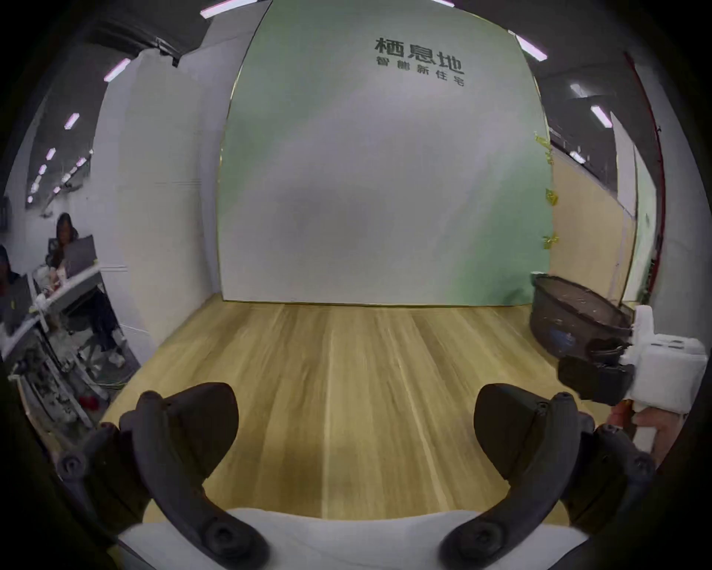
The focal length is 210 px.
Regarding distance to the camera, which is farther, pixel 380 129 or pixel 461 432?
pixel 380 129

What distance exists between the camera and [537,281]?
1.379 ft

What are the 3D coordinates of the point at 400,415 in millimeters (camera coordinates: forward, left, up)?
(258, -62, -183)

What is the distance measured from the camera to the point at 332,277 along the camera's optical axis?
563 mm

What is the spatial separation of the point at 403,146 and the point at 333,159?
0.190m

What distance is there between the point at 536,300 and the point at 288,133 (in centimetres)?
78.8

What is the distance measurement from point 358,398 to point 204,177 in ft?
2.181

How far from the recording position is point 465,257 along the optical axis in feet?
1.862

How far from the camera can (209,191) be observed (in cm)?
47.0

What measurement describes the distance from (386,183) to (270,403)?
539 mm

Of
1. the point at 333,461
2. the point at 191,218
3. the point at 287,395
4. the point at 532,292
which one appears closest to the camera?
the point at 333,461

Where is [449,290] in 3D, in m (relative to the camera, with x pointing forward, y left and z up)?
(0.595, -0.280, -0.014)

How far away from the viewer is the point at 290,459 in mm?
185

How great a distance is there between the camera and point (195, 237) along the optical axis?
1.534 ft

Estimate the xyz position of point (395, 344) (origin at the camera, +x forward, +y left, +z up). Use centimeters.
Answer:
(41.5, -7.9, -11.9)

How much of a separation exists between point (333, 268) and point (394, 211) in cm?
21.9

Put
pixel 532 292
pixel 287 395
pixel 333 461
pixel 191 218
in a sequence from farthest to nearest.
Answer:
1. pixel 532 292
2. pixel 191 218
3. pixel 287 395
4. pixel 333 461

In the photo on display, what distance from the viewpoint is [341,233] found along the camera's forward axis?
0.531 metres

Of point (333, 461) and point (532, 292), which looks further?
point (532, 292)

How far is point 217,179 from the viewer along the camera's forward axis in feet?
1.512

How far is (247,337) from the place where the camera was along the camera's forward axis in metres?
0.391

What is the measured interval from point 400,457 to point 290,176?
0.608 metres

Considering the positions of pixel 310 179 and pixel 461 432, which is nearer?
pixel 461 432
